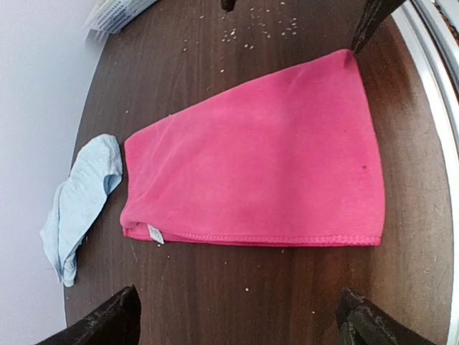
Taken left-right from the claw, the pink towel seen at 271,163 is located 2.6 centimeters right.
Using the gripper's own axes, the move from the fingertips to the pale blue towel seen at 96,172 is 22.6 centimeters left, 4.3 centimeters down and 25.0 centimeters forward.
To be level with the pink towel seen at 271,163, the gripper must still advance 11.6 centimeters.
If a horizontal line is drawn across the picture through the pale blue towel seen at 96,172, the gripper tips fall below it.
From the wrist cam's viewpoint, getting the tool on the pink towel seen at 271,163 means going up.
